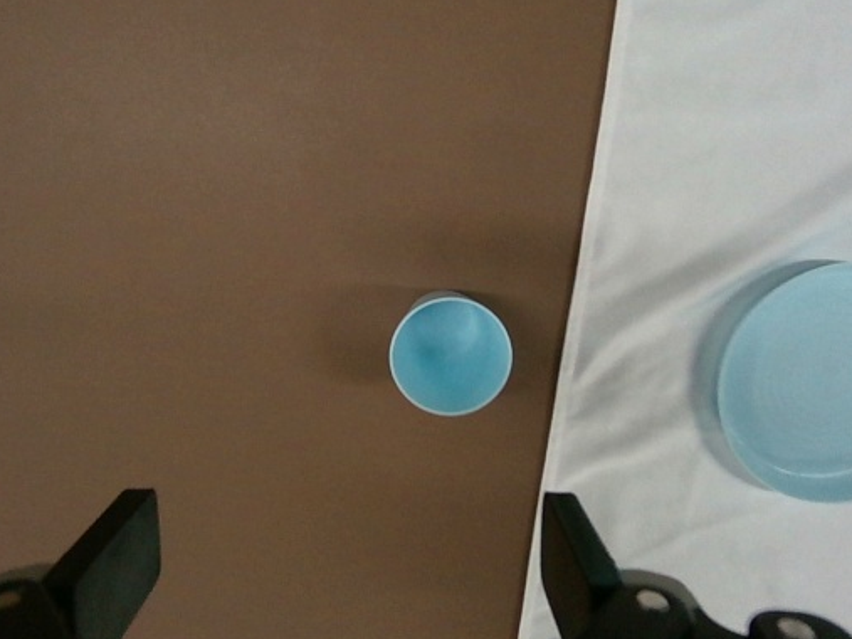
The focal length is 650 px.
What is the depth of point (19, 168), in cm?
47.6
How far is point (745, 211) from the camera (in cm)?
47.6
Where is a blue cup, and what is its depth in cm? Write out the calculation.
Pixel: (449, 352)
Endpoints: (414, 404), (487, 307)
Span in the image = √((487 − 414)² + (404 − 307)²) = 121 px
Actual span ≈ 8.6 cm
Depth = focal length × actual span ÷ span in the image = 650 × 8.6 ÷ 121 = 46.2 cm
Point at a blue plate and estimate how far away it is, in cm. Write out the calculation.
Pixel: (819, 377)
Endpoints: (820, 268), (820, 500)
Span in the image = 500 − 268 = 232 px
Actual span ≈ 18.2 cm
Depth = focal length × actual span ÷ span in the image = 650 × 18.2 ÷ 232 = 51.0 cm
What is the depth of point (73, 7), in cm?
45.8
